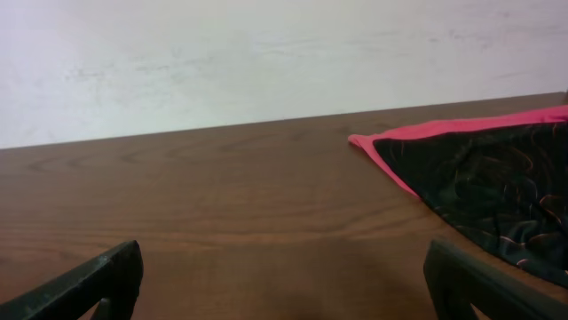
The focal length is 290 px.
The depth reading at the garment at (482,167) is 385 mm.
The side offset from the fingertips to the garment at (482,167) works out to 269 mm to the right.
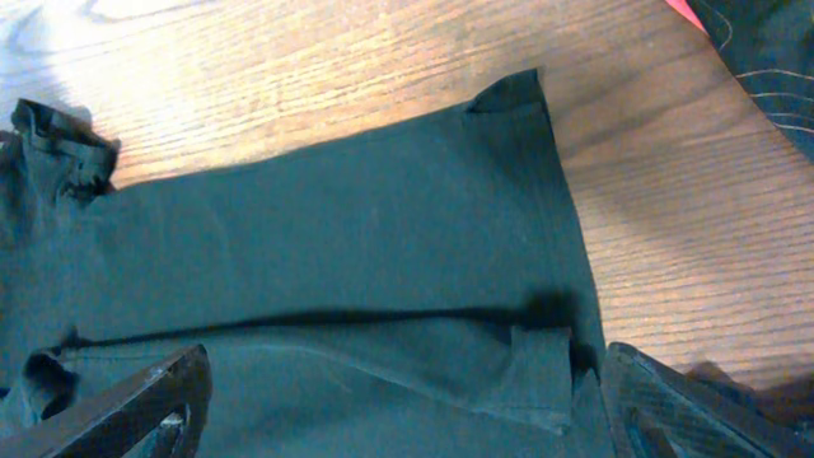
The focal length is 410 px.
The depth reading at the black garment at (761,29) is 199 mm.
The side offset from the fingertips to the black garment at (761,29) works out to 173 mm to the right.
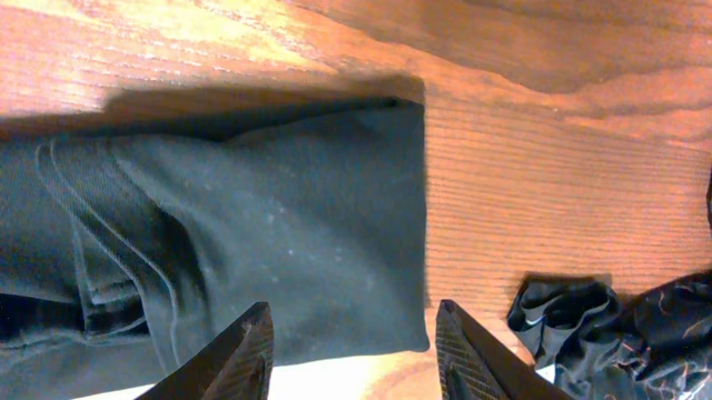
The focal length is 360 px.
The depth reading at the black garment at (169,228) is 189 mm.
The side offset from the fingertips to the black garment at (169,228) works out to 97 mm to the left.
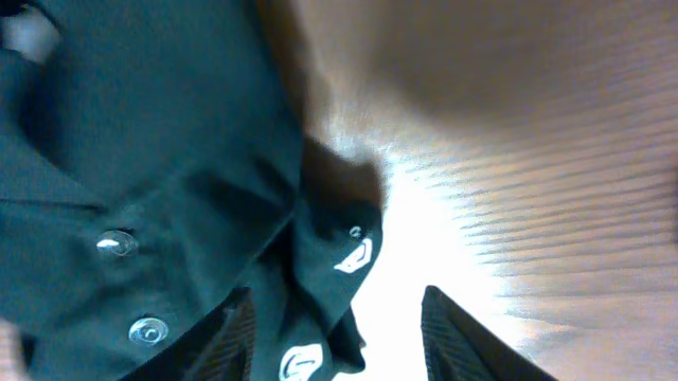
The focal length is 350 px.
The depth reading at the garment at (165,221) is 133 mm.
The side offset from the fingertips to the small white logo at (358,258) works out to 9 mm to the right.
